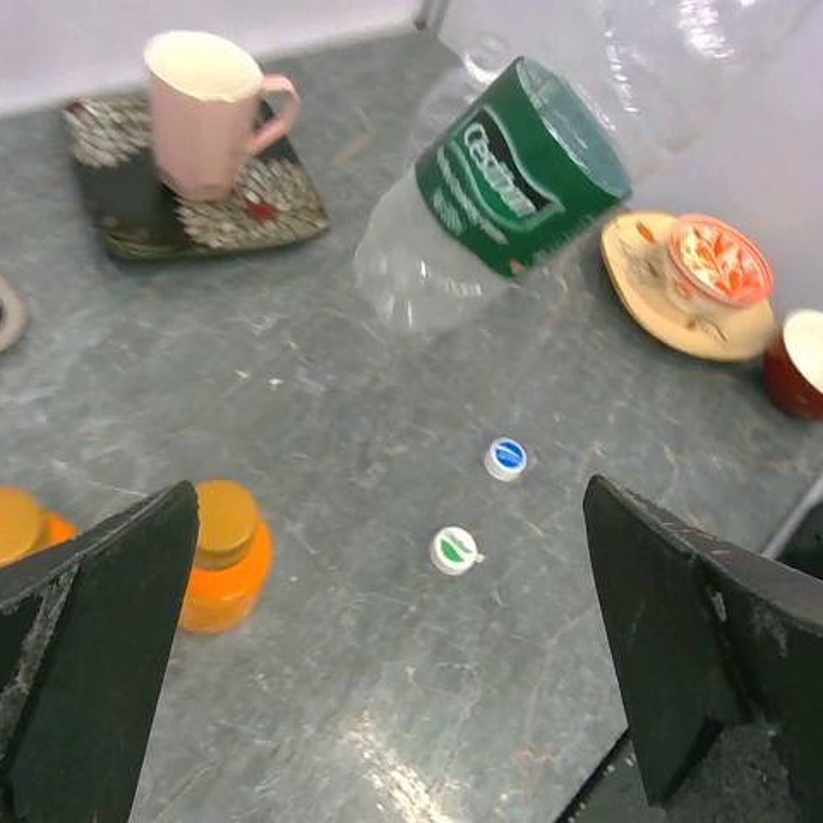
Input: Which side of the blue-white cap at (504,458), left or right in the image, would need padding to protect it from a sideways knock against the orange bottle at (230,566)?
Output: Left
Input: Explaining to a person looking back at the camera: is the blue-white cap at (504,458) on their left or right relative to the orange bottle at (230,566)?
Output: Left
